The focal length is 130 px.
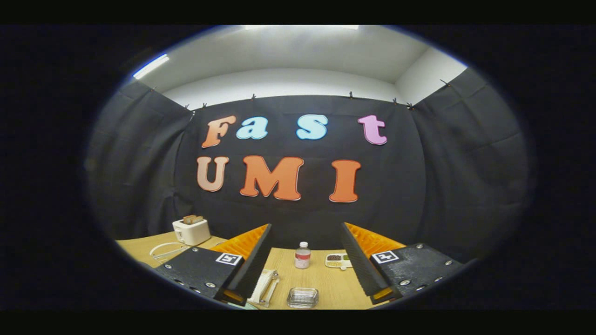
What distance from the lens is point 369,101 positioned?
2.213ft

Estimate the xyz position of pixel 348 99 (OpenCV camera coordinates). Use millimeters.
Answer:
(386, -612, 698)

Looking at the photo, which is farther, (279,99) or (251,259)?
(279,99)

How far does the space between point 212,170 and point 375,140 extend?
1076 millimetres

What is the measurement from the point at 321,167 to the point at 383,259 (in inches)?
25.96

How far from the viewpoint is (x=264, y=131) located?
0.740 meters

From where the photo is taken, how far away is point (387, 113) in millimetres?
648

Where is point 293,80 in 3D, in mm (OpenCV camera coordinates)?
(2, -854, 785)

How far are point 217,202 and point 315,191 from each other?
2.010 ft

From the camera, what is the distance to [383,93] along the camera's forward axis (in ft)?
2.350

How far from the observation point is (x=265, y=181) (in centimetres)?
72.0

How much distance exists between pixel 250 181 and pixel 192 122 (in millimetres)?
758

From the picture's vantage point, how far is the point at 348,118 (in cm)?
69.2

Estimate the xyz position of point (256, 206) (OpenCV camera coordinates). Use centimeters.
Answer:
(-20.9, 10.8, 71.5)

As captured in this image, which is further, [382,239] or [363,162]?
[363,162]

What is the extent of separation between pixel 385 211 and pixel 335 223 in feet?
1.111

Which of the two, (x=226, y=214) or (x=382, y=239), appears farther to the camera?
(x=226, y=214)

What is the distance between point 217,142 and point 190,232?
0.616m

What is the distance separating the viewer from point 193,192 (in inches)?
29.86

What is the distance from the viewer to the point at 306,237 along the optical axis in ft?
2.231

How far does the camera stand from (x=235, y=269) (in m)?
0.064
